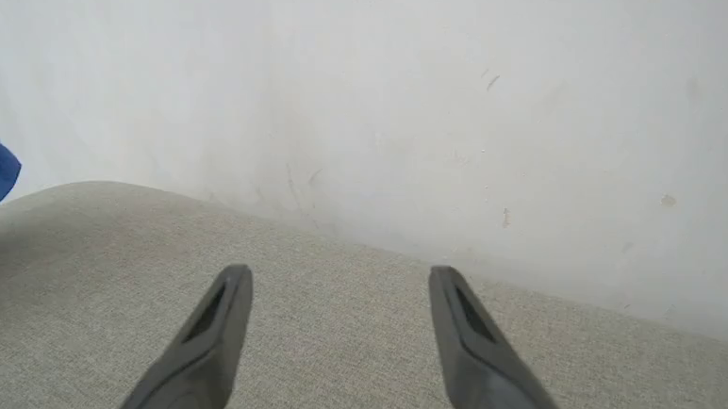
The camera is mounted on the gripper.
* **lens-to-point at 305,68 distance:** 496 mm
* **the point at 297,312 to the point at 226,199 straight line:** 392 mm
* **measured depth of the point at 226,199:** 654 mm
* **point-to-point distance the point at 106,234–the point at 118,106:** 357 mm
* **sensor-to-point at 118,106 distance:** 690 mm
